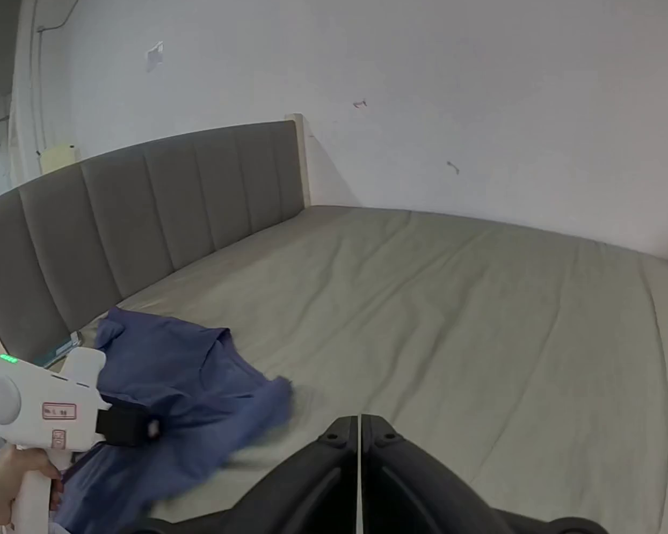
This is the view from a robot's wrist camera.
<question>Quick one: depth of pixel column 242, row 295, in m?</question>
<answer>0.598 m</answer>
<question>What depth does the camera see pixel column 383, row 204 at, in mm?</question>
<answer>1110 mm</answer>
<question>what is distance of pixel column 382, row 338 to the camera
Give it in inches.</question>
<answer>17.0 in</answer>
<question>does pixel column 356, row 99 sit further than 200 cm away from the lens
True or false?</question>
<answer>false</answer>
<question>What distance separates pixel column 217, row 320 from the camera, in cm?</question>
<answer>52.5 cm</answer>
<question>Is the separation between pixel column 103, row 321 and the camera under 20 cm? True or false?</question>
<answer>false</answer>
